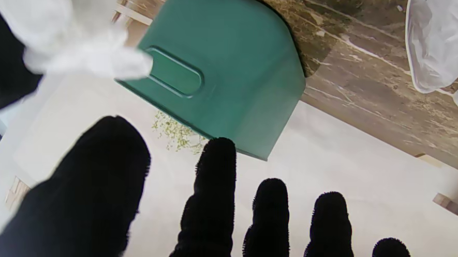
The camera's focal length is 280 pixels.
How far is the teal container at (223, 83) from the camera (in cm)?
28.0
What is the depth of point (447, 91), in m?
0.241
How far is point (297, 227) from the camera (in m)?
0.605
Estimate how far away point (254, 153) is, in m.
0.404
